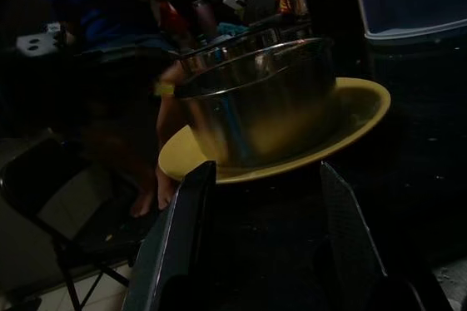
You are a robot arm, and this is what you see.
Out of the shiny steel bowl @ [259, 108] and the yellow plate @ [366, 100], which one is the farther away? the yellow plate
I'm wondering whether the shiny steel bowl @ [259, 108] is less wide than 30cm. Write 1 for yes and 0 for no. 1
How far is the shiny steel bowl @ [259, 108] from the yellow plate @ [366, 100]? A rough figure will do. 10cm
